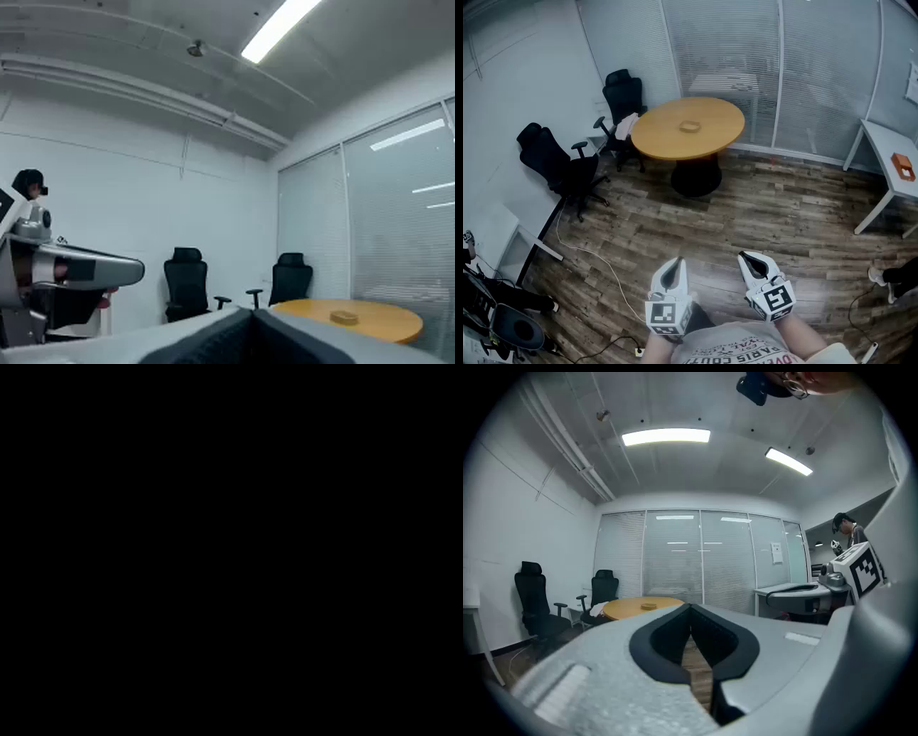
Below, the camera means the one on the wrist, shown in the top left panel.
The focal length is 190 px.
Operator: The surface at (267, 105) is how far from the camera?
Robot: ~3.38 metres
Operator: how far away is the container at (343, 319) from the camera in this shot
Robot: ~0.81 metres
Operator: Do you think the surface at (269, 293) or the surface at (221, 95) is closer to the camera?
Robot: the surface at (269, 293)
Operator: Under 1.5 metres from the camera, the surface at (123, 178)?
Robot: no
Operator: The surface at (233, 299) is how far from the camera?
Robot: ~2.31 metres
Operator: Which object lies further away from the lens, the surface at (321, 278) or the surface at (207, 75)?
Robot: the surface at (207, 75)
